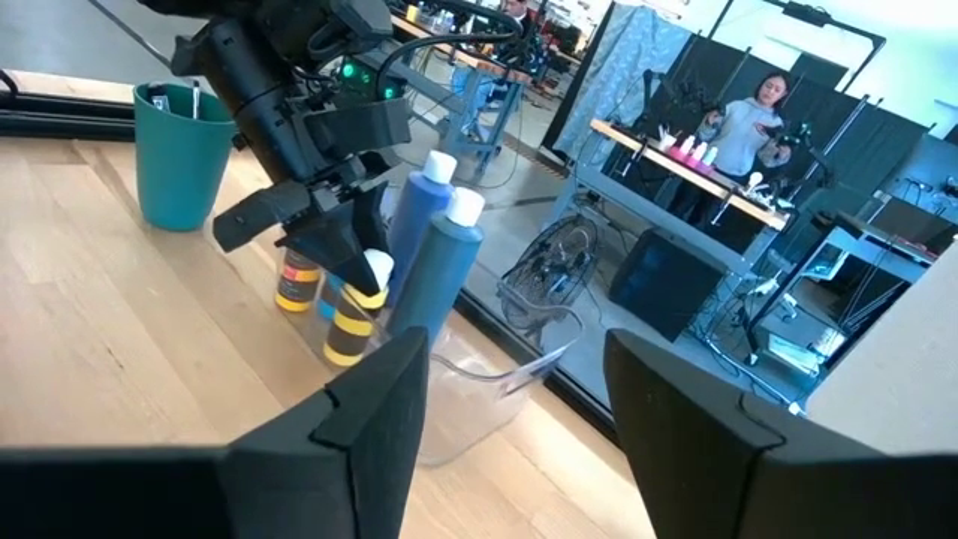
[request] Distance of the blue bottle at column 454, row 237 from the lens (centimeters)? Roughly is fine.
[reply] 38
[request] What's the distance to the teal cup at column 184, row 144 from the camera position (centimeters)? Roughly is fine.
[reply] 43
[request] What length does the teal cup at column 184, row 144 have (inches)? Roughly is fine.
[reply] 5
